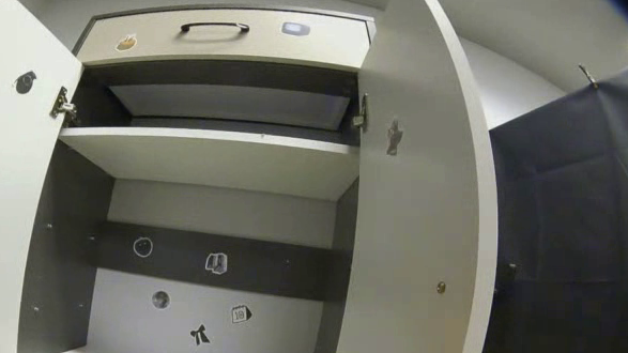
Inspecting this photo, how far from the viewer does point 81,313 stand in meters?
0.485

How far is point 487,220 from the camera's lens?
181mm

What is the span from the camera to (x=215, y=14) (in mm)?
558

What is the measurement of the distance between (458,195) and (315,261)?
18.34 inches

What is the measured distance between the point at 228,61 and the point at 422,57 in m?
0.340

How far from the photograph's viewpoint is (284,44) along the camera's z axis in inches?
21.18

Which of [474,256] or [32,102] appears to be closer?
[474,256]

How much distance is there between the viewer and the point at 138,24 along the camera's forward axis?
20.88 inches

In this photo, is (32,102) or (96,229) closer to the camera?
(32,102)

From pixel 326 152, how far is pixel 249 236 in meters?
0.262

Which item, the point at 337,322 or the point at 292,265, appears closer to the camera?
the point at 337,322

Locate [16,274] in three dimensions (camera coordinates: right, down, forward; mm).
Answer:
(-403, 135, 319)

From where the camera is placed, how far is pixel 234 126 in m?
0.739

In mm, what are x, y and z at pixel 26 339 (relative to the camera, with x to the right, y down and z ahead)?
(-421, 264, 319)

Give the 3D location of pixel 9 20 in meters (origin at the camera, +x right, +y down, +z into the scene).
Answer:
(-0.361, -0.281, 0.281)

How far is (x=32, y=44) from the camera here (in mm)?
339

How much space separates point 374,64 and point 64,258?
59.8 cm

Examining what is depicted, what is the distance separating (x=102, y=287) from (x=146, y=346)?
0.163 meters

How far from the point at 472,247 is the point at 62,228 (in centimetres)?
57.1

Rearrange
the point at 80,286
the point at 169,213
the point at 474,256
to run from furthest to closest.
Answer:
the point at 169,213
the point at 80,286
the point at 474,256

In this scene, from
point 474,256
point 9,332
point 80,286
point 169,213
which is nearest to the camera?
point 474,256

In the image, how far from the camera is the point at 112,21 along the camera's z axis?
1.737ft

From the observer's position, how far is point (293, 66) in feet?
1.761
